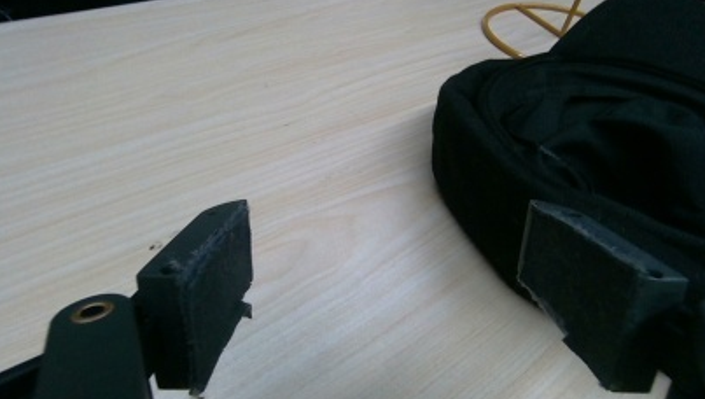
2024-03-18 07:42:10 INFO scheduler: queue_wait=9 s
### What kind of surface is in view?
A pale wood-grain surface

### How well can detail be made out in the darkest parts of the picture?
The darkest parts are close to black, so little detail shows there.

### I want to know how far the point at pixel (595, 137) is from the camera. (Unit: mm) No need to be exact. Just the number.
196

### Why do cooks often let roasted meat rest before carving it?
Resting helps the meat keep more of its juices when it is cut.

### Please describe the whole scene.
Two dark gripper jaws are held open over a light surface with a wood-grain pattern. A black fabric item with a rounded edge lies on the right, partly behind one jaw. A yellowish-brown looped object is partly visible at the top right.

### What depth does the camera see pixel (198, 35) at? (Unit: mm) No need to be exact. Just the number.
352

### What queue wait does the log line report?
9 s

